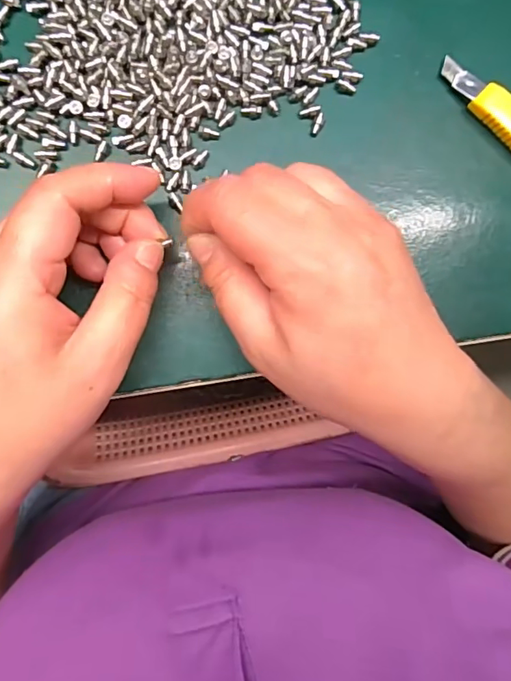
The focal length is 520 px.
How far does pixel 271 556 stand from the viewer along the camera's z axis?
24.8 cm

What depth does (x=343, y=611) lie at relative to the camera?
22.4 centimetres

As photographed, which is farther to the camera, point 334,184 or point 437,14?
point 437,14

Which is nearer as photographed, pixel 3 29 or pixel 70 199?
pixel 70 199

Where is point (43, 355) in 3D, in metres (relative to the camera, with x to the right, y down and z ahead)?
(-0.072, 0.003, 0.175)

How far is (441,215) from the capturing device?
9.45 inches

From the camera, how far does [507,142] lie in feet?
0.773

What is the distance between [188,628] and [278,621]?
0.117ft

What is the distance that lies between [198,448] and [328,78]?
0.884ft

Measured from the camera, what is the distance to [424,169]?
240mm

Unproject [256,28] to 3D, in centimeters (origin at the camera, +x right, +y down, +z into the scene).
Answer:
(0.0, -14.9, 22.9)

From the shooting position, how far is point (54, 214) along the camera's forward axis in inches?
6.74

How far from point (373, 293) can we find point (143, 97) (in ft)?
0.458

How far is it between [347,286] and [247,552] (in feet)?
0.461

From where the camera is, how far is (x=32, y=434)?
0.602ft

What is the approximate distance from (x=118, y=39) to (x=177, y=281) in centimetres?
11.5

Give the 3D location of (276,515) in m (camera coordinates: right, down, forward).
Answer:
(0.010, 0.085, 0.274)

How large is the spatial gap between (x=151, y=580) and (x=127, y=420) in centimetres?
19.3

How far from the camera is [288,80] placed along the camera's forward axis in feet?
0.754

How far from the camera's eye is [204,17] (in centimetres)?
22.5

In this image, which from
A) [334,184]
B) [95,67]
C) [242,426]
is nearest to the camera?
[334,184]

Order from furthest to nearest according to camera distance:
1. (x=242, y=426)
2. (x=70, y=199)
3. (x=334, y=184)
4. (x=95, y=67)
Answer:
(x=242, y=426)
(x=95, y=67)
(x=334, y=184)
(x=70, y=199)

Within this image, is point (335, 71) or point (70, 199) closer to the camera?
point (70, 199)
